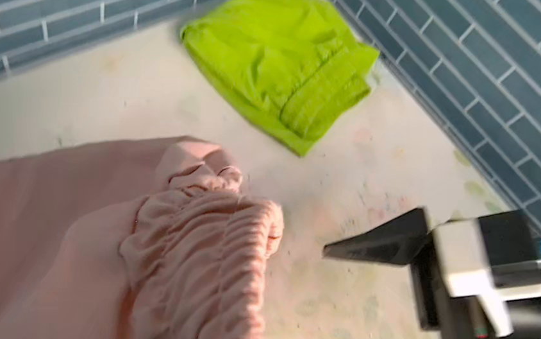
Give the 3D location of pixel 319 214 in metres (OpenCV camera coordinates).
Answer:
(0.069, 0.065, 0.660)

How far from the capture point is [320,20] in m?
0.772

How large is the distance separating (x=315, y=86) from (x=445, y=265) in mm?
502

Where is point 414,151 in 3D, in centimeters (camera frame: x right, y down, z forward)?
(24.5, -2.8, 78.4)

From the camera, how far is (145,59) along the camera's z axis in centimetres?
67.6

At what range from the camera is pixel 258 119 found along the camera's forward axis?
26.72 inches

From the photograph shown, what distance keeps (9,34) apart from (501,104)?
79.9 cm

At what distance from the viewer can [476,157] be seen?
881 millimetres

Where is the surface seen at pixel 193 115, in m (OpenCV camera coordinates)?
(-0.123, -0.076, 0.661)

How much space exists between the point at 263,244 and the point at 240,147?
21.05 inches

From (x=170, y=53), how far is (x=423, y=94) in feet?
1.683

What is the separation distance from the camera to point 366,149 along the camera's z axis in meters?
0.749

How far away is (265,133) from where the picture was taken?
0.693 metres

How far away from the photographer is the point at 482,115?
835 mm

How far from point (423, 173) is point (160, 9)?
52.5 centimetres

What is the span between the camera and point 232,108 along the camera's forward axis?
2.274 ft

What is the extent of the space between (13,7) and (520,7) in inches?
29.20

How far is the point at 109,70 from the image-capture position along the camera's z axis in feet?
2.117
